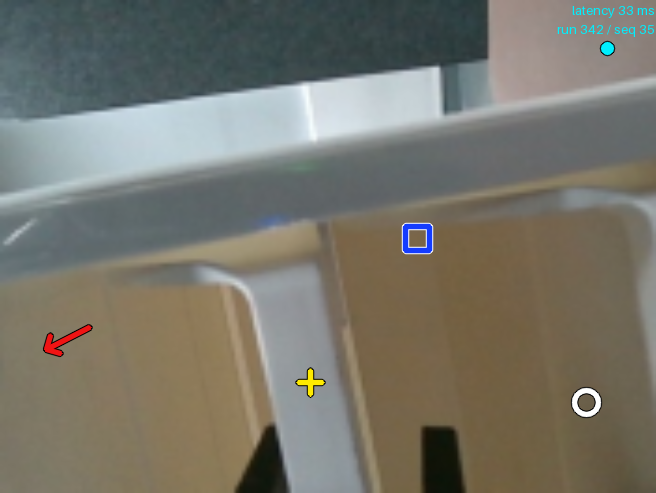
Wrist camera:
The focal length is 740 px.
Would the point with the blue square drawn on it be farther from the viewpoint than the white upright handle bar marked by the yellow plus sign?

Yes.

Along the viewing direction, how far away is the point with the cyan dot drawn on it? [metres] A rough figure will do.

Around 0.35 metres.

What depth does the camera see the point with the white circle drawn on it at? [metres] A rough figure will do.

Around 0.17 metres.

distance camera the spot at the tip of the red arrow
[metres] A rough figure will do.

Around 0.16 metres.

